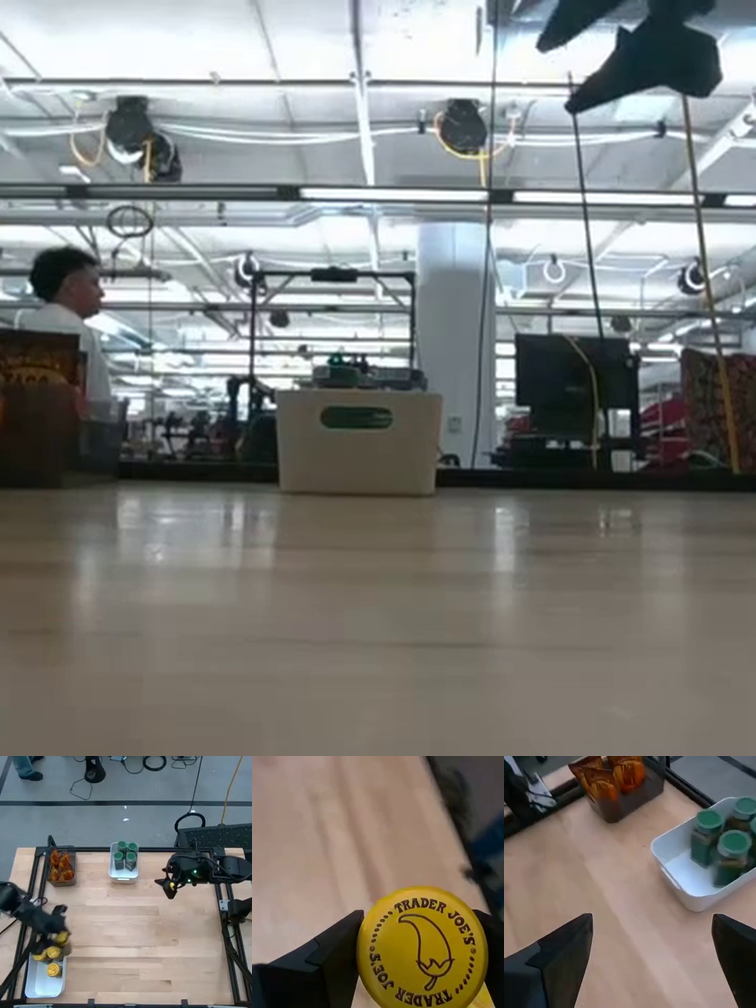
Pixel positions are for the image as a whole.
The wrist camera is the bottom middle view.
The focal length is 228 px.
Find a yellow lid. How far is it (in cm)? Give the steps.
Location: (422, 946)
Edges: (356, 947), (487, 947)
Span in pixels = 487 - 356 = 131 px
Actual span ~ 4.7 cm
Depth = focal length * actual span / span in pixels = 228 * 4.7 / 131 = 8.2 cm
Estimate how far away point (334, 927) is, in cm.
8.5
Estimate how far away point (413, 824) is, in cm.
40.6
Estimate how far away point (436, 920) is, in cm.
8.2
